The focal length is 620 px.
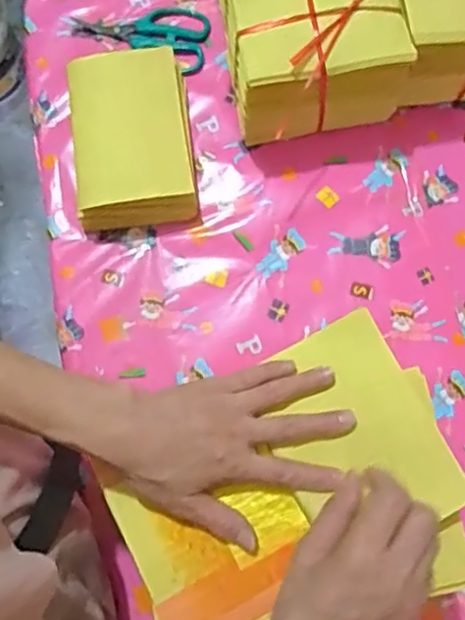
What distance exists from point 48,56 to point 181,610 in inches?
22.97

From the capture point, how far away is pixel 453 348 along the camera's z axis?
2.046 feet

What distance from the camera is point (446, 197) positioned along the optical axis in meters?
0.649

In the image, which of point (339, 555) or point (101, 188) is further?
point (101, 188)

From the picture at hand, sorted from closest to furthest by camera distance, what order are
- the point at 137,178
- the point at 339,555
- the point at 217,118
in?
the point at 339,555 → the point at 137,178 → the point at 217,118

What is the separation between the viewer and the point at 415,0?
55.3cm

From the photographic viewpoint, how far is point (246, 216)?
0.652 m

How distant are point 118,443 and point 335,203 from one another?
1.178ft

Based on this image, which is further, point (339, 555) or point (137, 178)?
point (137, 178)

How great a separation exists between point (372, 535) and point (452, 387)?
289 millimetres

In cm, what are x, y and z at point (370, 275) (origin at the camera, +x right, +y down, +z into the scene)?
(14.4, -3.7, 63.8)

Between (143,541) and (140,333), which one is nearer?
(143,541)

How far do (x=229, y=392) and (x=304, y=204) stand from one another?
0.886 feet

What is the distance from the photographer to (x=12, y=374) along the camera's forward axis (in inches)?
15.96

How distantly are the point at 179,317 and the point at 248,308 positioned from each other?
72mm

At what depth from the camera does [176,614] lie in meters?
0.452

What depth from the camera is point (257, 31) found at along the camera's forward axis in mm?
556

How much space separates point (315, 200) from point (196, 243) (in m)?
0.135

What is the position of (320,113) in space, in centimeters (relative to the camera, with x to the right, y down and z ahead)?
(8.9, -20.0, 61.2)

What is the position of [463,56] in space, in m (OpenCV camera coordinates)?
(0.220, -0.242, 0.562)

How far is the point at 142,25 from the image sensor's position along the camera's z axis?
26.87 inches

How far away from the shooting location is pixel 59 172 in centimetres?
67.1

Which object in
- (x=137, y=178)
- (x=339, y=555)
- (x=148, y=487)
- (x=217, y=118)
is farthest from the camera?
(x=217, y=118)
